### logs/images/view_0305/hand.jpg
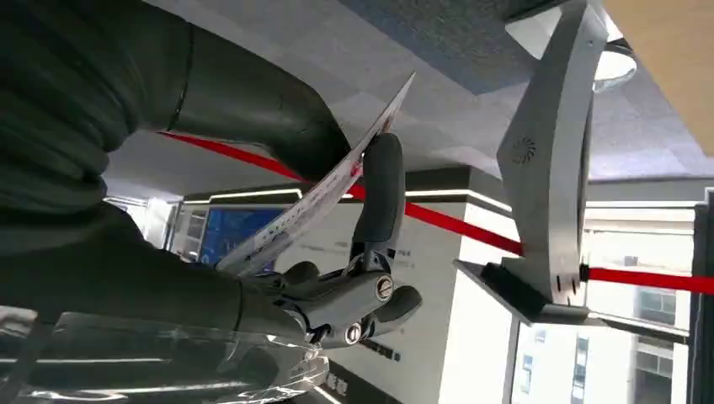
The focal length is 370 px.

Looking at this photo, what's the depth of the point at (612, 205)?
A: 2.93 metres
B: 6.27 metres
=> A
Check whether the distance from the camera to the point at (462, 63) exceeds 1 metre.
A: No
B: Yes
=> B
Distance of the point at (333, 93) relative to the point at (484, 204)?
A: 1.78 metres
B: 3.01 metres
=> A
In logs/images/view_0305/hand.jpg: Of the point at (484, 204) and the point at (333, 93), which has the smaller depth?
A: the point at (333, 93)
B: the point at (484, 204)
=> A
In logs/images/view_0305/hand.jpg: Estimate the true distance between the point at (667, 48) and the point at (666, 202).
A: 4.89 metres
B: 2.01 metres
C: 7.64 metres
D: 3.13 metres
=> D
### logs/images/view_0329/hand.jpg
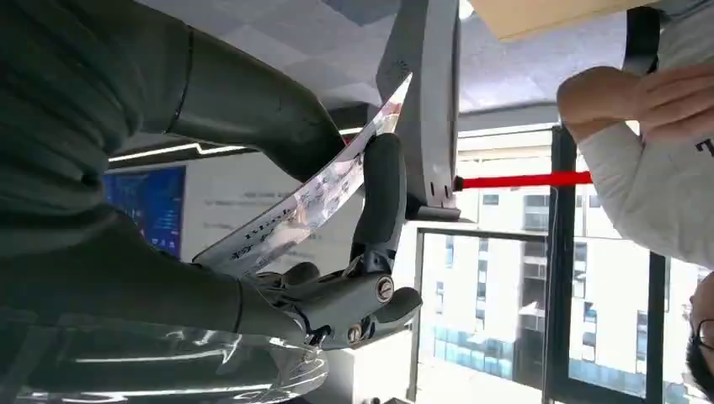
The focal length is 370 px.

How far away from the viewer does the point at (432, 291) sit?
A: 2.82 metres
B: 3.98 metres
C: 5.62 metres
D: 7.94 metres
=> B
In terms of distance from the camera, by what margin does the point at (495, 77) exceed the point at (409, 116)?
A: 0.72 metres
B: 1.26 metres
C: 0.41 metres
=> B
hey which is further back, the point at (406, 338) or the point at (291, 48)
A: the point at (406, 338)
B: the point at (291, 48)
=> A
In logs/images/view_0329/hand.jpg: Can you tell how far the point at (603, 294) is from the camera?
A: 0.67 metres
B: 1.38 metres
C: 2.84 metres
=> C
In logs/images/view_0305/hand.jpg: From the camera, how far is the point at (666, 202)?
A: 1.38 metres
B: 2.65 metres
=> B
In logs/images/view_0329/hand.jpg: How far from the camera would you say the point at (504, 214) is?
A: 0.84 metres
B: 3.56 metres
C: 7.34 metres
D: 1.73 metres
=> B
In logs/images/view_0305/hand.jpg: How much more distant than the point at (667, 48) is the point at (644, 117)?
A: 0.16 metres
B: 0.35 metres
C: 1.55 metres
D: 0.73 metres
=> C
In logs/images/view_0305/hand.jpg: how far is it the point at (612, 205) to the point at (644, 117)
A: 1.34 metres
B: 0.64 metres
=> A
